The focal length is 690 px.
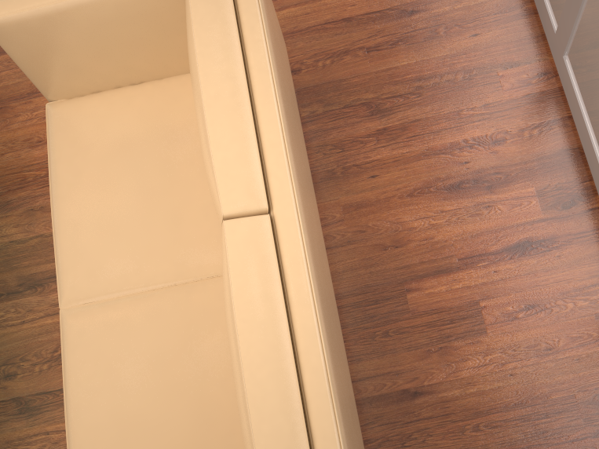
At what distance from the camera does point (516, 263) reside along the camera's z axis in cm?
244

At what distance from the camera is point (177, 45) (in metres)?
2.34

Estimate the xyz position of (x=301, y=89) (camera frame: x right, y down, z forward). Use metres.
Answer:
(0.01, -0.54, 2.82)

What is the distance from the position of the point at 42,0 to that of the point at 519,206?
5.65ft

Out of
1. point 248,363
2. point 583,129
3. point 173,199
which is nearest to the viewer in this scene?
point 248,363

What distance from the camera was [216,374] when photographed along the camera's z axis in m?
2.06

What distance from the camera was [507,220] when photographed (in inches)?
98.4

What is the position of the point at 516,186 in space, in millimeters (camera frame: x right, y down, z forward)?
(797, -140, 2538)

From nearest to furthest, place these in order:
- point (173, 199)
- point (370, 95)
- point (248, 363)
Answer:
point (248, 363), point (173, 199), point (370, 95)

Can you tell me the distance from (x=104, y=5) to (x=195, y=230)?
73 cm

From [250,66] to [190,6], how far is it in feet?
0.81

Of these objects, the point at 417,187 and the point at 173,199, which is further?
the point at 417,187

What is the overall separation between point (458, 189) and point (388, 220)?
28cm

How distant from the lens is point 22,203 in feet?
9.35

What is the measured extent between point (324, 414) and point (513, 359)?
3.28 ft

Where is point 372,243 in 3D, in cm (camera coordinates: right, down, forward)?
(27, 7, 255)

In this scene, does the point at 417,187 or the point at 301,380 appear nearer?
the point at 301,380

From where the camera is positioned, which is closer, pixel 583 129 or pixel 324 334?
pixel 324 334

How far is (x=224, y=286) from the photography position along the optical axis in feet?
5.75

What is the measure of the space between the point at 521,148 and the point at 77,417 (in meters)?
1.80

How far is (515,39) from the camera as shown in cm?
274

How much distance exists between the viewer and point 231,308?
5.53 ft

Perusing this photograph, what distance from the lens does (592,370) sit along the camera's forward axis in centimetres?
228
